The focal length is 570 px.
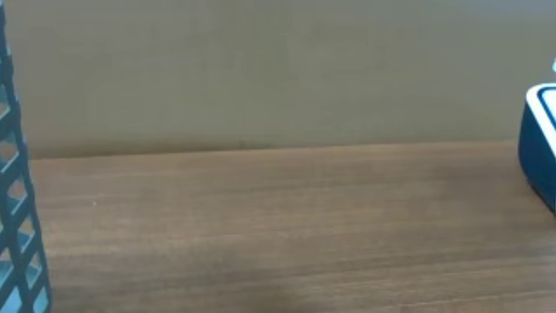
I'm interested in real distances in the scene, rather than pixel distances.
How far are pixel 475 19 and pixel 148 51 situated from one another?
0.334 metres

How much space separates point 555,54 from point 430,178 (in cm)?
19.9

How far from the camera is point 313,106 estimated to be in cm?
61.9

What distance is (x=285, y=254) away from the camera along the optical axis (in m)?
0.438

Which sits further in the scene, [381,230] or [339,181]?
[339,181]

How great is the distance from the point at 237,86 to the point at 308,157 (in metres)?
0.106

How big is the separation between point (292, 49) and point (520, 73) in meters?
0.245

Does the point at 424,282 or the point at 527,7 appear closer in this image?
the point at 424,282

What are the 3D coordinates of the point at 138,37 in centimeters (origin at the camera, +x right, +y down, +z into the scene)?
(-13.8, -11.7, 59.7)

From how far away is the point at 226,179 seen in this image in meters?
0.566

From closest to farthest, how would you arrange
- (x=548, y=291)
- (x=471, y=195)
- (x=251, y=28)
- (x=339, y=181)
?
(x=548, y=291) → (x=471, y=195) → (x=339, y=181) → (x=251, y=28)

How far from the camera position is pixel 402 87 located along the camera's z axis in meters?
0.606

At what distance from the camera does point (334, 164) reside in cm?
58.6

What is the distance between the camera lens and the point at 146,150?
0.648 metres

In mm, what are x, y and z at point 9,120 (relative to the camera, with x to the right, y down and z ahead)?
(-133, -17, 300)

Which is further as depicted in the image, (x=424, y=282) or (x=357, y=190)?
(x=357, y=190)

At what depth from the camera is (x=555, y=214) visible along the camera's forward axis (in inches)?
17.81

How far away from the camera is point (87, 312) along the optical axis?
15.37 inches

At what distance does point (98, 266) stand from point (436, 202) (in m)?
0.290

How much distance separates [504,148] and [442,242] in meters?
0.212

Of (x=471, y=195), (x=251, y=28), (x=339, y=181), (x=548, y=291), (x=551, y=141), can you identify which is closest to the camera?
(x=548, y=291)

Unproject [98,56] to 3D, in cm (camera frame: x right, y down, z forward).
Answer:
(-18.0, -9.9, 60.7)

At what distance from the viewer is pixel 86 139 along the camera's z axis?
0.647 m
